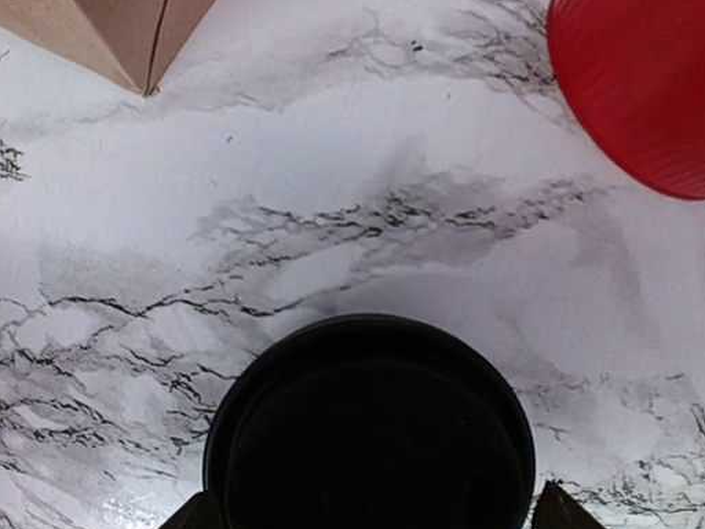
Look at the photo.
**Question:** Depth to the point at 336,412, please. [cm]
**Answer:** 9.8 centimetres

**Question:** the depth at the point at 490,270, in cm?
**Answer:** 13.9 centimetres

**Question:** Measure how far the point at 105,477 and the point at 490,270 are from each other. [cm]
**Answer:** 14.1 centimetres

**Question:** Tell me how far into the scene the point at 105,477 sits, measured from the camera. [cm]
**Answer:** 13.1 centimetres

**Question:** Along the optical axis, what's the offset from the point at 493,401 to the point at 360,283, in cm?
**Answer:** 3.1 centimetres

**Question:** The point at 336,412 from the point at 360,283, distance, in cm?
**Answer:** 4.8 centimetres

